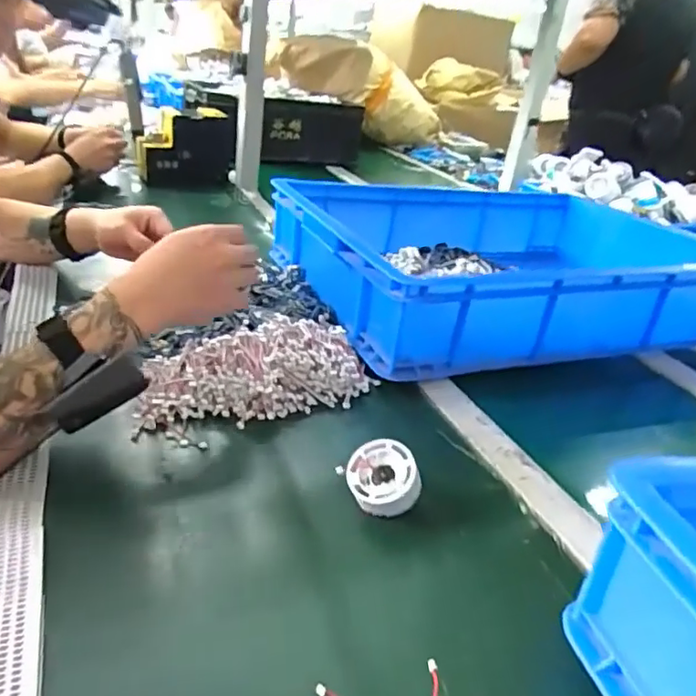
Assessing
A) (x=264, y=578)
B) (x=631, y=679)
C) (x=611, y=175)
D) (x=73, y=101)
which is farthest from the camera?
(x=73, y=101)

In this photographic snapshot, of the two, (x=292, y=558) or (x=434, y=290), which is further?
(x=434, y=290)

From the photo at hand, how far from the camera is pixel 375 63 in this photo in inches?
76.77

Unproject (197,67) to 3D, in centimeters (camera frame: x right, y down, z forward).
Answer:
(-66.0, -122.6, 257.1)

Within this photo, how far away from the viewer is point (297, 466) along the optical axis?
20.40 inches

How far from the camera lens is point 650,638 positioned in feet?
1.125

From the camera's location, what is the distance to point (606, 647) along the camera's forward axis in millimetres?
354

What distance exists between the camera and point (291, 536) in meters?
0.445

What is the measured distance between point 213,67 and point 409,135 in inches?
35.39

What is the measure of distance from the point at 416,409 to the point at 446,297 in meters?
0.117

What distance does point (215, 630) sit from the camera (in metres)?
0.373

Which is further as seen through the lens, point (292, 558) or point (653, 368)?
point (653, 368)

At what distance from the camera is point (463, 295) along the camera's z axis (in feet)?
2.016

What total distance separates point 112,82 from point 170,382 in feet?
4.855

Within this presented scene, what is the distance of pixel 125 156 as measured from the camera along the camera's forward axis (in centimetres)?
125.7

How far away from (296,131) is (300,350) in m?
1.254

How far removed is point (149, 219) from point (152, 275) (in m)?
0.228

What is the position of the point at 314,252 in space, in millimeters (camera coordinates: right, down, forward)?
(-53, -149, 918)

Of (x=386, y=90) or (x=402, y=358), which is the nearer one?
(x=402, y=358)

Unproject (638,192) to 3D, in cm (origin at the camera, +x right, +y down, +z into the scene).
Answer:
(63.7, -34.3, 132.9)

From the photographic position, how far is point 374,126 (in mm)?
2178

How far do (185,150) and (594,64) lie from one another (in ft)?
4.472

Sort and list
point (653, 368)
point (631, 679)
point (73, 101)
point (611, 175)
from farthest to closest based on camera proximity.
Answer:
point (73, 101) > point (611, 175) > point (653, 368) > point (631, 679)
